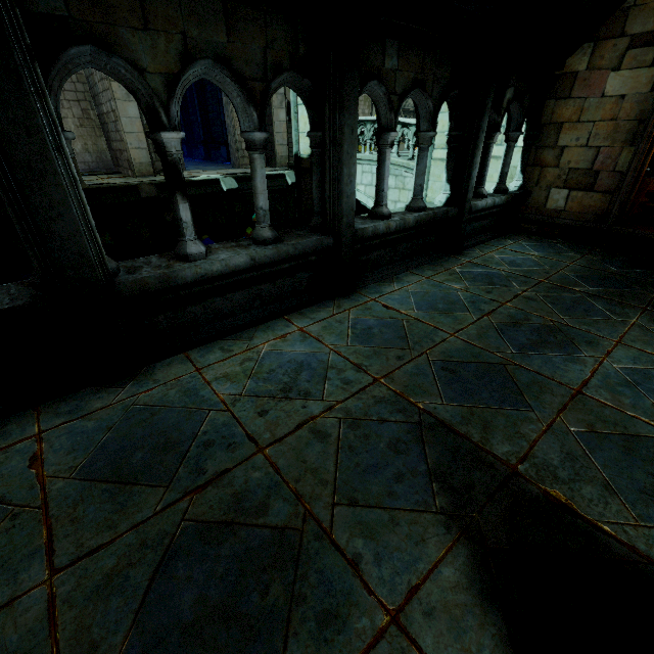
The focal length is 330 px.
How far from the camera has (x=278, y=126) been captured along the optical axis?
15984 mm

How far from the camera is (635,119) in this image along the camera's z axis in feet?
21.5

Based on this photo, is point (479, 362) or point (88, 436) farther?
point (479, 362)

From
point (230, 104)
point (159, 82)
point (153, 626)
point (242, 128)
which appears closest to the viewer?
point (153, 626)

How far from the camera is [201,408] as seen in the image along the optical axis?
304cm

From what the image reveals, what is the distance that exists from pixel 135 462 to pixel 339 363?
2.06 meters

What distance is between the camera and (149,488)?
7.69 ft

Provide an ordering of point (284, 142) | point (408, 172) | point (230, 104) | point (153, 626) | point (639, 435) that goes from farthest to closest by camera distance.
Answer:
point (284, 142) > point (230, 104) > point (408, 172) > point (639, 435) > point (153, 626)

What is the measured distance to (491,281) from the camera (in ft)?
18.4

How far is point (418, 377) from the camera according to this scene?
11.1 ft

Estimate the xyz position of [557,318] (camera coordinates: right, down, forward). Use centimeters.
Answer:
(315, -12, 446)

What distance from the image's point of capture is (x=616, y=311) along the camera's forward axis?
15.2 ft

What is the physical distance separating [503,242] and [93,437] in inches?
327

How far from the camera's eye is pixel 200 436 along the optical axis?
2748 mm

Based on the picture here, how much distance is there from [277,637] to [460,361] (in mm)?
2892

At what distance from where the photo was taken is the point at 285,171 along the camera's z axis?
15.2 m

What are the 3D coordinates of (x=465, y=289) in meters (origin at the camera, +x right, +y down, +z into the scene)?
(2.25, -0.61, 5.32)

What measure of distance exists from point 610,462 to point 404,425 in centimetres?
155

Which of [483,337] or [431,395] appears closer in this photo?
[431,395]

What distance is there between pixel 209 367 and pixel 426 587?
2.73 metres

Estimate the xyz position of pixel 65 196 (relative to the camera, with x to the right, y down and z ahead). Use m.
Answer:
(-2.09, -1.04, 2.62)

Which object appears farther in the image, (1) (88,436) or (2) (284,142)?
(2) (284,142)

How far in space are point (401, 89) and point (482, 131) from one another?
2.08m
